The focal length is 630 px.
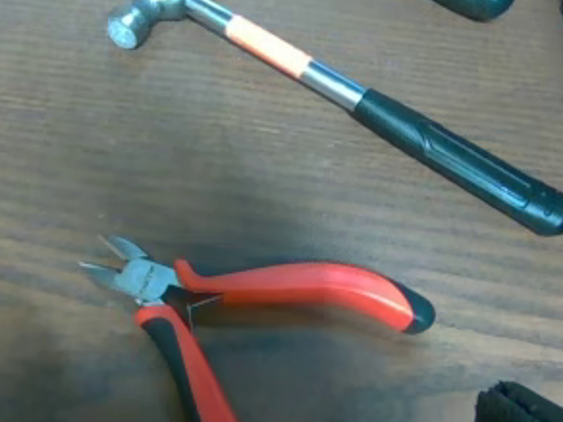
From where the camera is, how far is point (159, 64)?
0.799ft

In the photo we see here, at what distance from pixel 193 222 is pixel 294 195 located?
1.47 inches

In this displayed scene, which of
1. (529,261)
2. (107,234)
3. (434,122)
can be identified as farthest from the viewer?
(434,122)

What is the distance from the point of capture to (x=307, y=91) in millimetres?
249

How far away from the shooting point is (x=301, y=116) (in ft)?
0.795

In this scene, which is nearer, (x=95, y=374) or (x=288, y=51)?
(x=95, y=374)

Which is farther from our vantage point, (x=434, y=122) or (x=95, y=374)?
(x=434, y=122)

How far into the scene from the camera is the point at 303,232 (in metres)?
0.220

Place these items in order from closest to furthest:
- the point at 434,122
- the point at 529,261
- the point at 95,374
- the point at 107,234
the point at 95,374 < the point at 107,234 < the point at 529,261 < the point at 434,122

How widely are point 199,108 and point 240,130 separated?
0.059ft

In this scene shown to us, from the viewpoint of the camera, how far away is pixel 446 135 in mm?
236

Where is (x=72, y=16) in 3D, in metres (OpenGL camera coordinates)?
(-0.087, 0.081, -0.248)

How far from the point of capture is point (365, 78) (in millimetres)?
257

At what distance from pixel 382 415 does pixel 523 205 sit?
0.088 meters

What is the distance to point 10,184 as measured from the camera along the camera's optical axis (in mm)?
208

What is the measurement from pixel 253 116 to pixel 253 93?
0.011m

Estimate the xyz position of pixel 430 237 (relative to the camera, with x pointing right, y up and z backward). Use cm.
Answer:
(5.0, -0.9, -22.7)

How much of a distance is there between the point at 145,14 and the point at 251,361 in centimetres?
13.8

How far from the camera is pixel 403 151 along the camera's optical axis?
23.9 centimetres

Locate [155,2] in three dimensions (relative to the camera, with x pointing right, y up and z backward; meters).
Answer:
(-0.050, 0.083, -0.241)

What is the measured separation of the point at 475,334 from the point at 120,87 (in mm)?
152

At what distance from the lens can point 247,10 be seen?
10.41 inches
